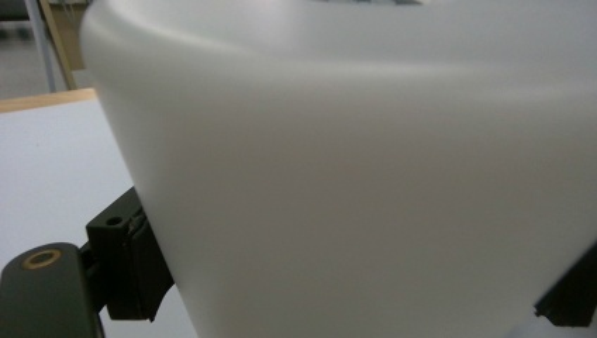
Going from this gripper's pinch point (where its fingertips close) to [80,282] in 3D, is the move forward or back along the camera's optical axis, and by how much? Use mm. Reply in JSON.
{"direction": "back", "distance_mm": 54}

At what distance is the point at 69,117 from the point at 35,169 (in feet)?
0.314

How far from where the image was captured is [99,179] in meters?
0.245

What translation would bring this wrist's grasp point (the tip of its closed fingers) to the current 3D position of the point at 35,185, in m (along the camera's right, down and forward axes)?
(-0.211, 0.010, 0.121)

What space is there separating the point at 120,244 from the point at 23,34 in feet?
12.449

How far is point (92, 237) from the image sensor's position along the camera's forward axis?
67mm

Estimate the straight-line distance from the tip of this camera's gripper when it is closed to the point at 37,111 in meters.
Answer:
0.364

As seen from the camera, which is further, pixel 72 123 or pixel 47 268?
pixel 72 123

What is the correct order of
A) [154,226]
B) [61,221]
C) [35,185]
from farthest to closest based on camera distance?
[35,185] > [61,221] > [154,226]

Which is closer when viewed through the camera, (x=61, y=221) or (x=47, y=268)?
(x=47, y=268)

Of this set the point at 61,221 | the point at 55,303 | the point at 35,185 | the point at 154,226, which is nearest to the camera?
the point at 55,303

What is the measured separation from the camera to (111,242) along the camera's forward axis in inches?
2.65

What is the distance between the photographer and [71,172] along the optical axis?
0.815 ft

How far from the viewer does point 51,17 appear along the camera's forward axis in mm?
1200

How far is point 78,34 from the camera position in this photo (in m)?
1.271

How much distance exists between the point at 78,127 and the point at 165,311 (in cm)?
24.0

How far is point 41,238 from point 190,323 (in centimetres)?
11.7

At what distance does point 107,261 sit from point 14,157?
10.91 inches

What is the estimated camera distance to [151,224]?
0.074 m

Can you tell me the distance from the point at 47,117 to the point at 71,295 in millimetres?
353

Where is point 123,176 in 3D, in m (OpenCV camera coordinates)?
(-0.144, 0.006, 0.250)

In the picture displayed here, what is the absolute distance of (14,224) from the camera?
7.88 inches

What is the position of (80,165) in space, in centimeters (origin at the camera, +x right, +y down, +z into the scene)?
(-18.5, -0.3, 25.7)

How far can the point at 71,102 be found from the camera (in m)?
0.381

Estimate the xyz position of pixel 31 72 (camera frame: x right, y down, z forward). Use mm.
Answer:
(-1790, -649, 2036)

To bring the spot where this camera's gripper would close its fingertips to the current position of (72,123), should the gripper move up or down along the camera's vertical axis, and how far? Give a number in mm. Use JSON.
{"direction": "up", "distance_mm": 49}
